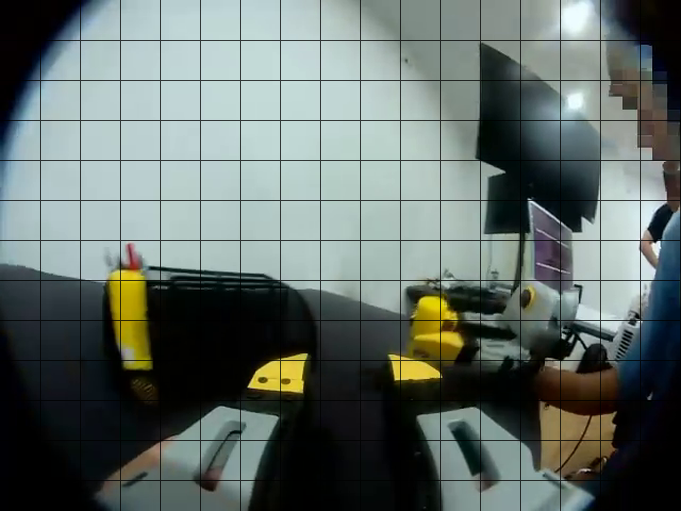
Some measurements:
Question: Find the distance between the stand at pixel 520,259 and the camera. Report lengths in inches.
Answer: 27.3 in

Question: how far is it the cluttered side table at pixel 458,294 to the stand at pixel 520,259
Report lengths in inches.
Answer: 19.2 in

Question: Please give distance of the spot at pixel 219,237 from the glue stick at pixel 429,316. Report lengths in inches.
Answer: 21.3 in

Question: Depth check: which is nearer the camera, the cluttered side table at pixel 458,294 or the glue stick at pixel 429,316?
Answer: the glue stick

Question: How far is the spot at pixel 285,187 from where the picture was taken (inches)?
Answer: 26.1 in

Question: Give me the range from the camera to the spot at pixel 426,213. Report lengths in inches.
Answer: 51.6 in

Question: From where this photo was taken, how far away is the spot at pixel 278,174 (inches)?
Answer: 25.0 in

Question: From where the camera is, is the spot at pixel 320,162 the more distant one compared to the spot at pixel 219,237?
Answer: yes

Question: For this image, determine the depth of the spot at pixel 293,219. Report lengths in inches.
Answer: 27.5 in

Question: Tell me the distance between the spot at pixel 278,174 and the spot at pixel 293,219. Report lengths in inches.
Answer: 6.0 in

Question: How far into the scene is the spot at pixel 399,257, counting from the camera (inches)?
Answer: 45.5 in

